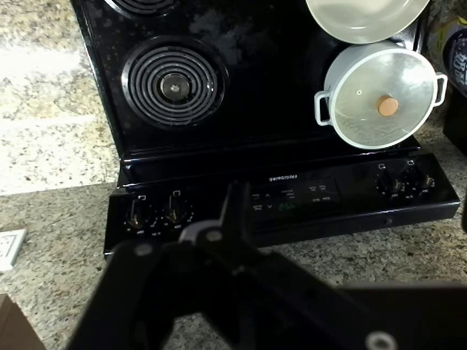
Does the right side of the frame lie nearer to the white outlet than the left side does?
no

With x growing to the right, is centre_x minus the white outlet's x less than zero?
no

